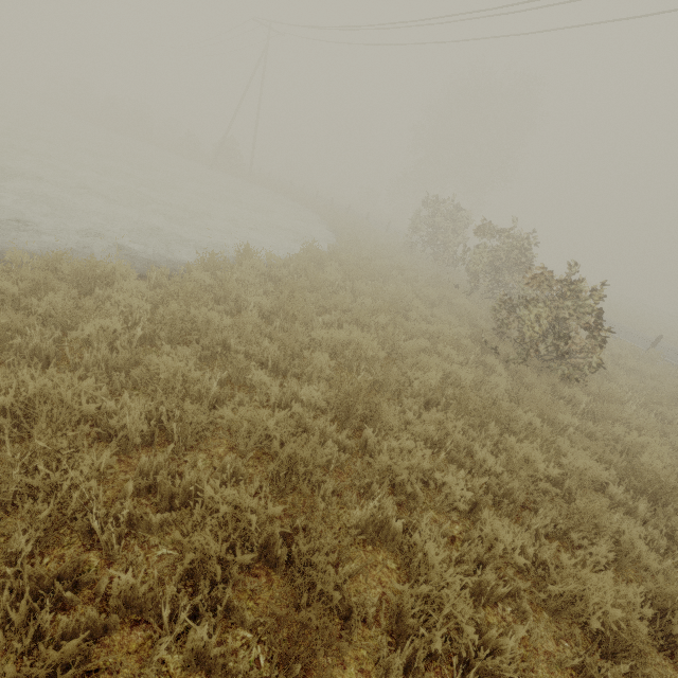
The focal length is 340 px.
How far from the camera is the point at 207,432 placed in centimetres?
329

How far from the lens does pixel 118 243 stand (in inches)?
320

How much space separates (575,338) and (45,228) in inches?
478

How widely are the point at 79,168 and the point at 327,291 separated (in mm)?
14223

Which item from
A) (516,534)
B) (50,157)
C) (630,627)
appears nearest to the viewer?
(630,627)

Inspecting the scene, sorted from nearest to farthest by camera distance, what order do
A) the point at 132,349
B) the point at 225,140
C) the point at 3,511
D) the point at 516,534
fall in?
1. the point at 3,511
2. the point at 516,534
3. the point at 132,349
4. the point at 225,140

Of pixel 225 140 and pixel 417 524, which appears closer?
pixel 417 524

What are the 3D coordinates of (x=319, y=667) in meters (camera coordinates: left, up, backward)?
(0.11, -1.88, -1.94)

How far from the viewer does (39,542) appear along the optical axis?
2.39m

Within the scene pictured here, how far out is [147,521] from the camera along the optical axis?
2.58m

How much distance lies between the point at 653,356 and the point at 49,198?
2194cm

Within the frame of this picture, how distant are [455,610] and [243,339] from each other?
13.1 feet

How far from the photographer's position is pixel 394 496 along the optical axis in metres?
3.70

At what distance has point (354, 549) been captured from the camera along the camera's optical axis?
110 inches

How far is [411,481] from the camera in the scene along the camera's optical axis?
363 cm

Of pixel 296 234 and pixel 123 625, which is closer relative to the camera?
pixel 123 625

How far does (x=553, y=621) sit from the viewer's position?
307 centimetres

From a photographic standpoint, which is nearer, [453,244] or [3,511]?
[3,511]

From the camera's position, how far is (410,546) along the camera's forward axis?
307cm

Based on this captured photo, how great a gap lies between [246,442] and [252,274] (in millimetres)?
5019
